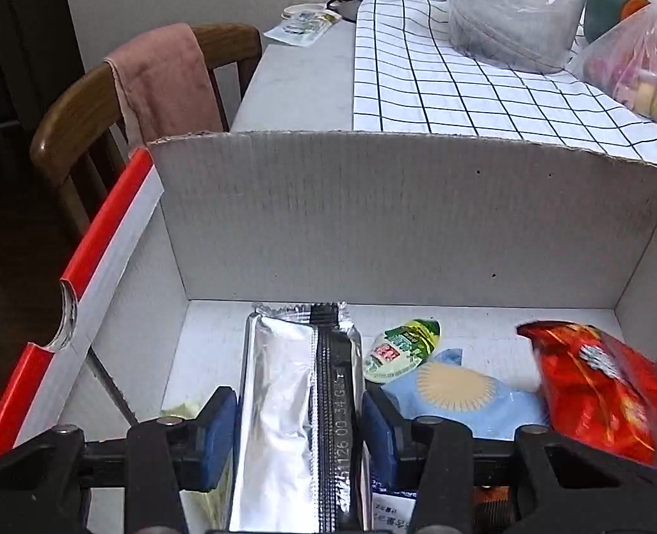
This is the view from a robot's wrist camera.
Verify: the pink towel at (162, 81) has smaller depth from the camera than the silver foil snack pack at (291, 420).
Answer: no
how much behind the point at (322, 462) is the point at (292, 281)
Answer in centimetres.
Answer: 15.5
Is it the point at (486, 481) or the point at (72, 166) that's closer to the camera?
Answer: point at (486, 481)
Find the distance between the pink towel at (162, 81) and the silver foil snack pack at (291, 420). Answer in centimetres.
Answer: 61.1
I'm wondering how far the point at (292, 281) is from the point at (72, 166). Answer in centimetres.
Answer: 37.6
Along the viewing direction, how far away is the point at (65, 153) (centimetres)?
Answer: 47.3
